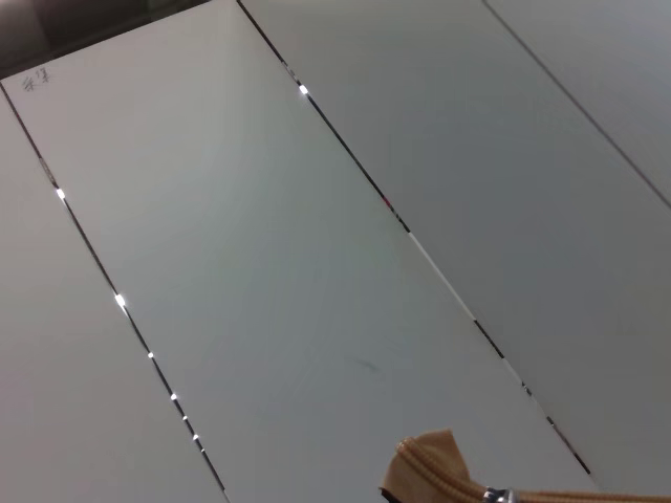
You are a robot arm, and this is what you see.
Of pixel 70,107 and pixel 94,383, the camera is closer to pixel 94,383.
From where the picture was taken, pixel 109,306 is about 817 millimetres away.
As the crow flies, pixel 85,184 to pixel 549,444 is 702 millimetres.
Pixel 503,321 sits 842 millimetres from the camera.
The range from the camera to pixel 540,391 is 821 millimetres.
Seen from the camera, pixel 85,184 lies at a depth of 878 millimetres.
